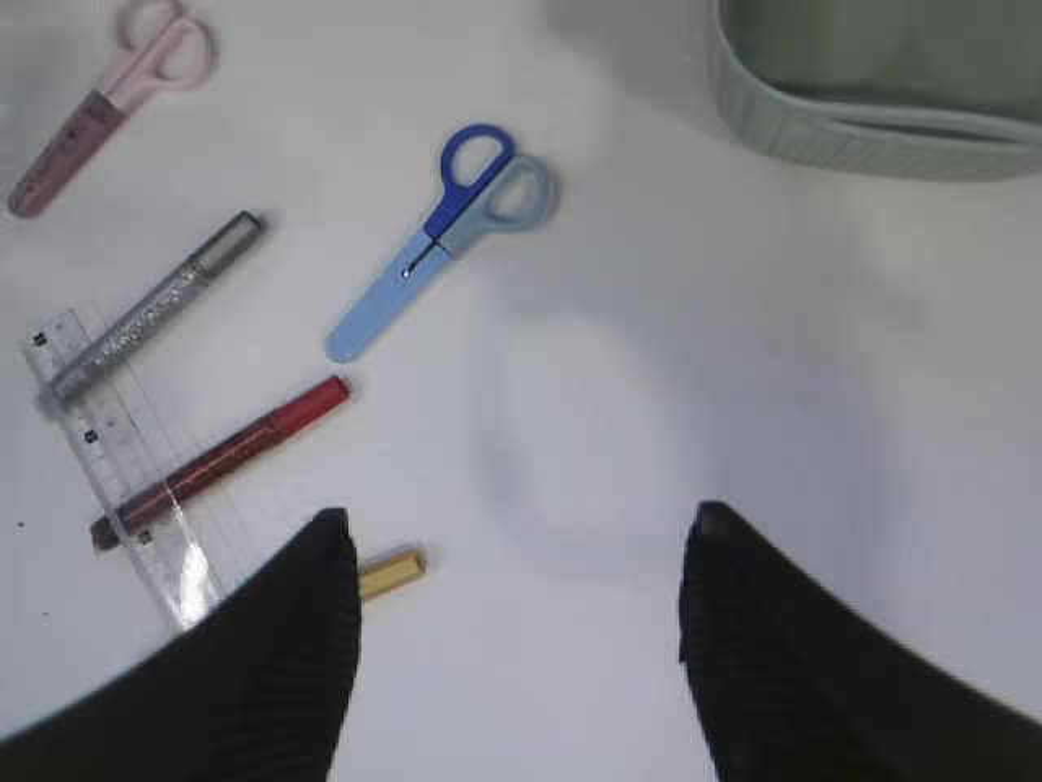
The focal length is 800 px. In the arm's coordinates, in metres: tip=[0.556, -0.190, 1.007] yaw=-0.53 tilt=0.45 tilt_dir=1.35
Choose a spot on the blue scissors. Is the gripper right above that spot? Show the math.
Blue scissors: at (442, 237)
Where the gripper would land: (582, 421)
Gap right in the image: about -0.060 m
Gap up in the image: about 0.078 m
Image right, in the arm's axes = (cos(yaw), sin(yaw)) = (cos(-0.53), sin(-0.53)) = (0.863, -0.506)
Image up, in the arm's axes = (-sin(yaw), cos(yaw)) = (0.506, 0.863)
Move = gap right * image right + gap up * image up = -0.060 * (0.863, -0.506) + 0.078 * (0.506, 0.863) = (-0.012, 0.098) m
Goal = tip + move = (0.556, -0.190) + (-0.012, 0.098) = (0.544, -0.092) m
Distance to move = sqrt((-0.012)^2 + 0.098^2) = 0.099 m
Lined up (within 0.02 m)? 0.099 >= 0.02, so no
